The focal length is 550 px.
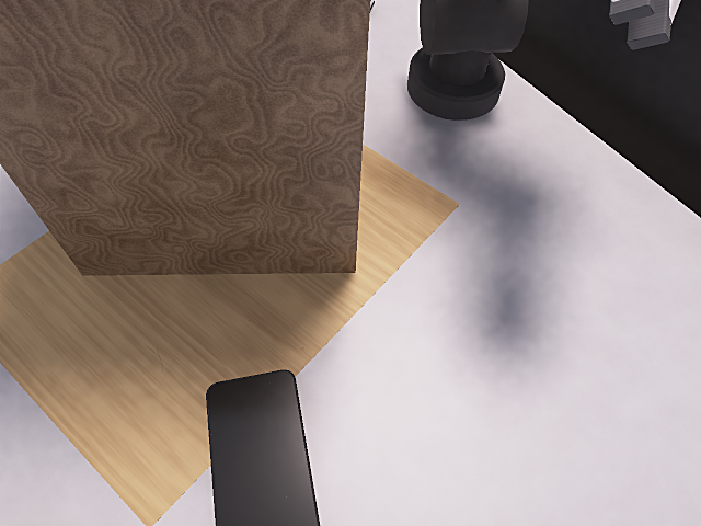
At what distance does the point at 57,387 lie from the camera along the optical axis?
1.547 ft

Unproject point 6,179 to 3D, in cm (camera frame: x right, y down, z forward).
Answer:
(-37.4, -9.1, 59.7)

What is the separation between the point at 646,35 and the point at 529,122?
0.361m

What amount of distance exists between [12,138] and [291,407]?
28.8cm

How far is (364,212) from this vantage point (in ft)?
1.911

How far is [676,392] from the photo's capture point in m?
0.481

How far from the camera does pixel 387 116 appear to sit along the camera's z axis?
2.175ft

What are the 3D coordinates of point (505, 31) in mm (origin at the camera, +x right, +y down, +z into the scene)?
(162, -243, 576)

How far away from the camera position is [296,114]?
14.56 inches

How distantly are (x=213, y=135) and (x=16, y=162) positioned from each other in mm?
149

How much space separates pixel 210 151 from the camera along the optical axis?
0.397 m

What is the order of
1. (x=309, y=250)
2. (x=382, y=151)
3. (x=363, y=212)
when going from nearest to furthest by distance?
(x=309, y=250) → (x=363, y=212) → (x=382, y=151)

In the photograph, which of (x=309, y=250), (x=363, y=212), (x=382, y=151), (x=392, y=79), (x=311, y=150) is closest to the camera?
(x=311, y=150)

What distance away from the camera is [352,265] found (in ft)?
1.739

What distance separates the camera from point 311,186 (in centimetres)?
43.2

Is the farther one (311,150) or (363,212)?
(363,212)

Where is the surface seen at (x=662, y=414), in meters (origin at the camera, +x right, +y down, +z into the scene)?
(0.267, 0.130, 0.470)

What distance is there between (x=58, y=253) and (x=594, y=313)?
1.723 feet

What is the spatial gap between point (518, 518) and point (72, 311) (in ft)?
1.396

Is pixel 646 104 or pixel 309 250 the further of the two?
pixel 646 104

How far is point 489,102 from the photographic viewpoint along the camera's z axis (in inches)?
25.52

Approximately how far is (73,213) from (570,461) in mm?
454

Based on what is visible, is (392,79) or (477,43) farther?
(392,79)
